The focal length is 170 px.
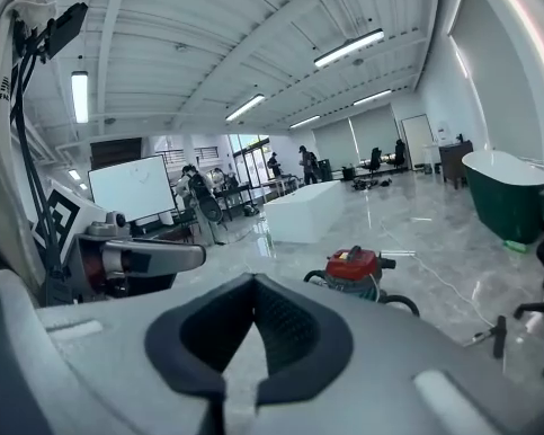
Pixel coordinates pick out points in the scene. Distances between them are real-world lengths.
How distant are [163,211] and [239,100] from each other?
3.05 metres

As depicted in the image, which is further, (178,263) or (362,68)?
(362,68)

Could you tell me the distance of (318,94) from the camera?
4030mm

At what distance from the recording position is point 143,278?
0.15 metres

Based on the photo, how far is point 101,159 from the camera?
267.9cm

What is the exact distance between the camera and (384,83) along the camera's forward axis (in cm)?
349.9

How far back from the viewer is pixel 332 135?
5.43 metres

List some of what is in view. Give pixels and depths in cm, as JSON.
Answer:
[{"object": "vacuum cleaner", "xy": [354, 266], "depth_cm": 83.7}]

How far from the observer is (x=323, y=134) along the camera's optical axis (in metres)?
5.54

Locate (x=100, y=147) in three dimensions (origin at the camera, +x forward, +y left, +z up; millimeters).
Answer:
(2575, 3969, 1481)

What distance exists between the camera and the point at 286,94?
11.241 feet

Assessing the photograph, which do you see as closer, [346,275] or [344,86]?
[346,275]

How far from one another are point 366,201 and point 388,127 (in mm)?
3518

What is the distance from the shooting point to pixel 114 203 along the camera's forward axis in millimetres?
1861

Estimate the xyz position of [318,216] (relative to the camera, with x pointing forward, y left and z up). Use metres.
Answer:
(2.205, -0.603, 0.000)

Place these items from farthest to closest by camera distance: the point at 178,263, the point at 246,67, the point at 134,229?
the point at 134,229 > the point at 246,67 > the point at 178,263

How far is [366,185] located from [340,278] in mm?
4310

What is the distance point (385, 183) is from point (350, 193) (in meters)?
1.01
